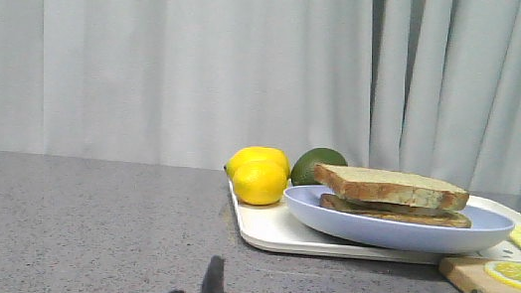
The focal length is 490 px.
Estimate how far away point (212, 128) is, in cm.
77.8
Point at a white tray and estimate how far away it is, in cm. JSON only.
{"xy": [269, 227], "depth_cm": 52.9}
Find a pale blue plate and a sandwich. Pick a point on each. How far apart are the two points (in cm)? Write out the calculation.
Pale blue plate: pixel (354, 230), depth ≈ 44.1 cm
Sandwich: pixel (369, 193), depth ≈ 47.2 cm
Difference in the image plane ≈ 4.3 cm
Depth difference = 47.2 − 44.1 = 3.1 cm
Distance = √(difference in the image plane² + depth difference²) = √(4.3² + 3.1²) = 5.3 cm
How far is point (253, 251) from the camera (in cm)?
46.3
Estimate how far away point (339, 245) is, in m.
0.458
